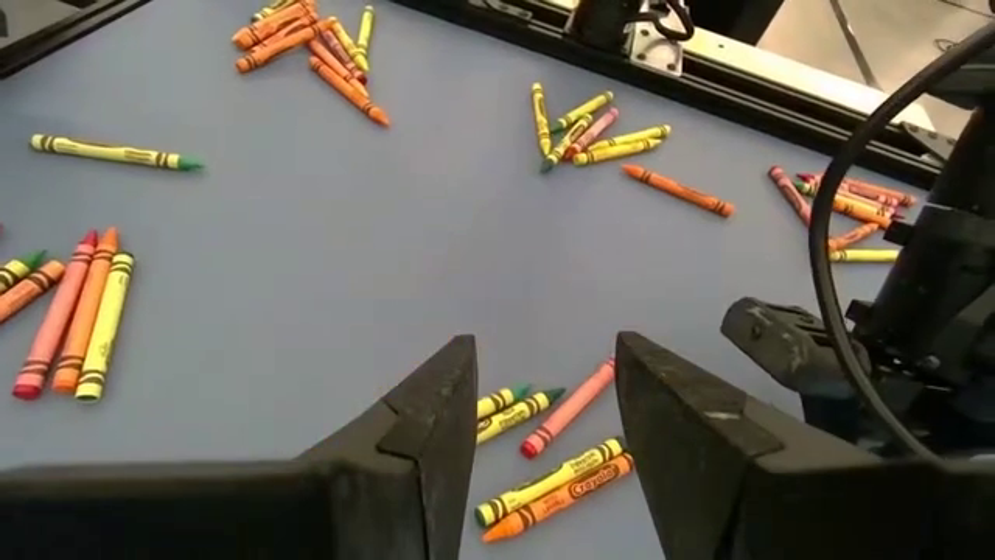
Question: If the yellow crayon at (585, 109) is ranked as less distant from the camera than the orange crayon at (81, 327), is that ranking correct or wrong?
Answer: wrong

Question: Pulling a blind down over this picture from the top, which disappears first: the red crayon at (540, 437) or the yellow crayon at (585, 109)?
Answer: the yellow crayon

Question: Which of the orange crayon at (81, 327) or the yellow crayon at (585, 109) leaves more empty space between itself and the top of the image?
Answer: the orange crayon

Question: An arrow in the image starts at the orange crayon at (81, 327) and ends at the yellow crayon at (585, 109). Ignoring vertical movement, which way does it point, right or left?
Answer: right

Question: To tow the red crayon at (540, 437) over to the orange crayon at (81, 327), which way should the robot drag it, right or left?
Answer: left

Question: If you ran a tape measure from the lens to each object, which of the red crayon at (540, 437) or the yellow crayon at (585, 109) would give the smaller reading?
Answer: the red crayon

